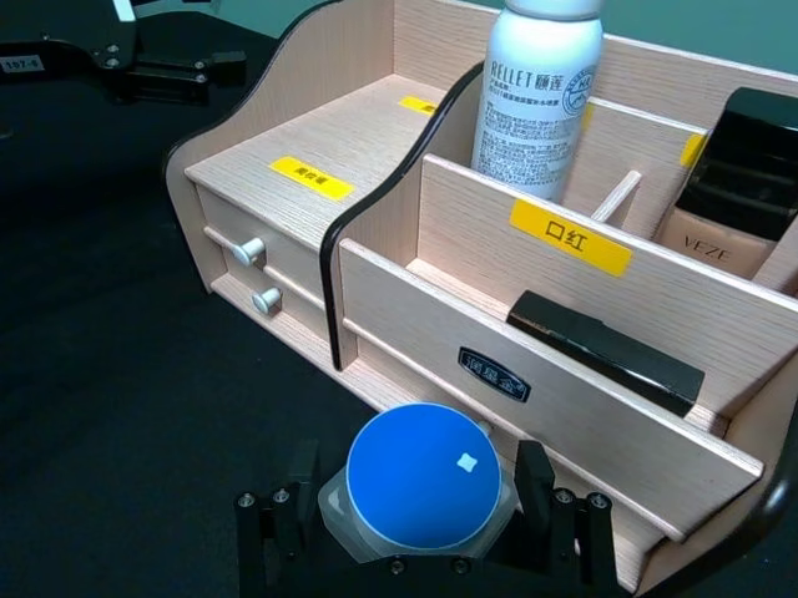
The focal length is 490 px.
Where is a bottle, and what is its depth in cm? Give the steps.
Pixel: (544, 46)
Edge pixels: (484, 76), (586, 103)
Size in the image = sqrt((586 - 484)**2 + (103 - 76)**2) = 106 px
Actual size ~ 4.2 cm
Distance from the camera = focal length * actual size / size in the image = 490 * 4.2 / 106 = 19.4 cm
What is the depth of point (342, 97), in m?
0.32
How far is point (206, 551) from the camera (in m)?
0.20
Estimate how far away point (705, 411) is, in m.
0.20
